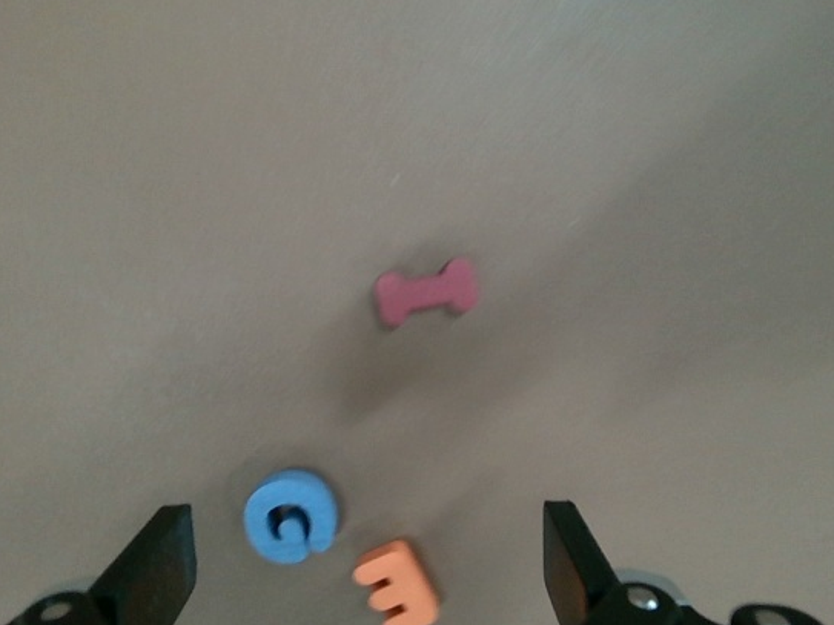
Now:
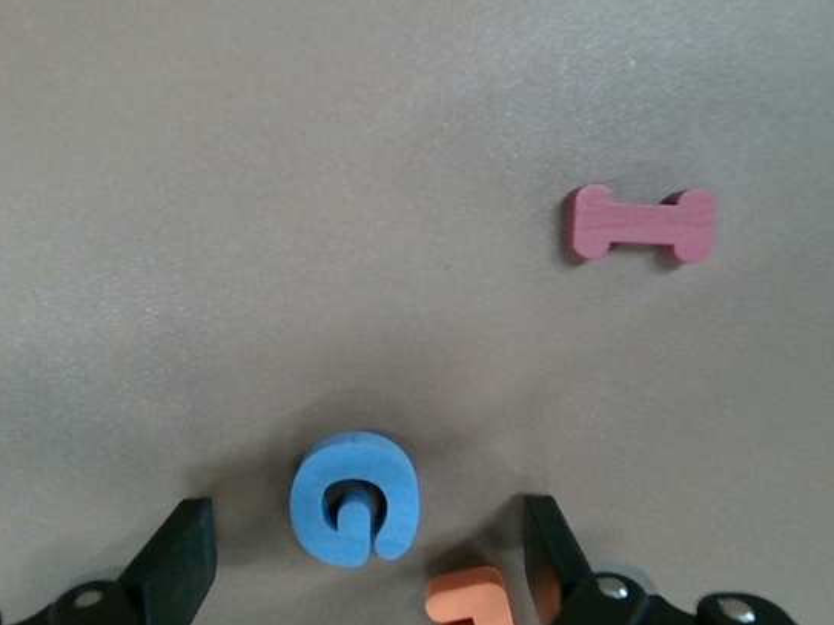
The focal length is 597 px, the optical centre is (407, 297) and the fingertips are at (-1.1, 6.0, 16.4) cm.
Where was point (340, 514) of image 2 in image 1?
[281, 529]
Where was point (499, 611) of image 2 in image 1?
[407, 569]
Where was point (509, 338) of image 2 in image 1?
[364, 388]
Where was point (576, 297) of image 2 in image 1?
[400, 349]
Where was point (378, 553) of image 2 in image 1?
[312, 549]
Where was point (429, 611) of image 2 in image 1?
[357, 577]
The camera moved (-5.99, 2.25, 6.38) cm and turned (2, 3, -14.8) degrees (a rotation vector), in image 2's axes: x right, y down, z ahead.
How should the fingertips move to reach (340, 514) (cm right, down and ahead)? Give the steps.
In image 1: (281, 529)
Lens distortion: small
With the camera's turn undone = (281, 529) rotated by (-2, -3, 14.8) degrees = (187, 511)
Disparity in x = 187 - 340 = -153 px
Pixels from centre = 187 - 407 = -220 px
Depth = (focal length * move right - pixels from centre * move ahead) / disparity = (597 * (-5.99) - (-220) * 6.38) / (-153) = (-3576.03 - (-1403.6)) / (-153) = -2172.43 / (-153) = 14.2 cm
Right of the camera = (x - centre x) * depth / focal length = (340 - 407) * 14.2 / 597 = -1.6 cm
Down from the camera = (y - centre y) * depth / focal length = (514 - 297) * 14.2 / 597 = 5.2 cm
From the fingertips = (right, down, depth) - fingertips = (-1.6, 5.2, 14.2) - (-1.1, 6.0, 16.4) = (-0.5, -0.8, -2.2) cm
If I closed now, would that point be between the fingertips? maybe
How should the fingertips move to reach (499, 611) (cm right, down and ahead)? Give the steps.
In image 1: (407, 569)
Lens distortion: small
With the camera's turn undone = (407, 569) rotated by (-2, -3, 14.8) degrees = (302, 582)
Disparity in x = 302 - 499 = -197 px
Pixels from centre = 302 - 407 = -105 px
Depth = (focal length * move right - pixels from centre * move ahead) / disparity = (597 * (-5.99) - (-105) * 6.38) / (-197) = (-3576.03 - (-669.9)) / (-197) = -2906.13 / (-197) = 14.8 cm
Right of the camera = (x - centre x) * depth / focal length = (499 - 407) * 14.8 / 597 = 2.3 cm
Down from the camera = (y - centre y) * depth / focal length = (611 - 297) * 14.8 / 597 = 7.8 cm
From the fingertips = (right, down, depth) - fingertips = (2.3, 7.8, 14.8) - (-1.1, 6.0, 16.4) = (3.4, 1.8, -1.6) cm
If I closed now, would that point be between the fingertips? maybe
